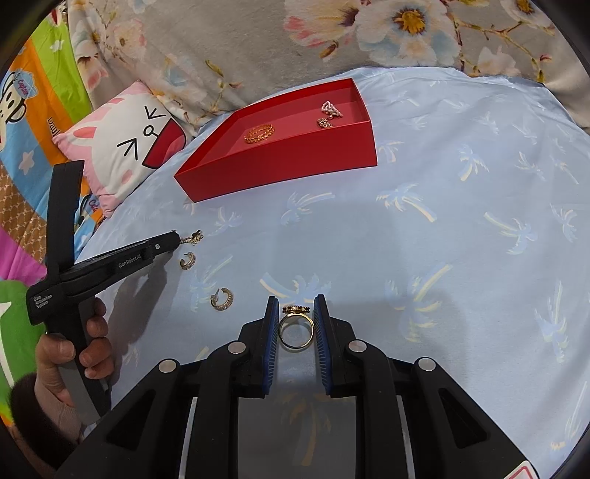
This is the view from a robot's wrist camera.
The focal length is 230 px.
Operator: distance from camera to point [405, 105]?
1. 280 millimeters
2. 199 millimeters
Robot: 1
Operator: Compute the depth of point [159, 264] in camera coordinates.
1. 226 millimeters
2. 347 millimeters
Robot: 1
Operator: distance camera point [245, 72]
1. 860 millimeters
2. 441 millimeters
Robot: 2
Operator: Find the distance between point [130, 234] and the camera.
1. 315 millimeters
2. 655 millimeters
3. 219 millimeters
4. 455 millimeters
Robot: 1
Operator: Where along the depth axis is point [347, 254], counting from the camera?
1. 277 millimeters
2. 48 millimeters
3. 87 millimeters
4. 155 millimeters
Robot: 4
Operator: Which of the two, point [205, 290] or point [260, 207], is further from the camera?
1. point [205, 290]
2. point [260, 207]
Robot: 2
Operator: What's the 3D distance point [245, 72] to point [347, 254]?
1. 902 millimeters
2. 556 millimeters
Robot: 2
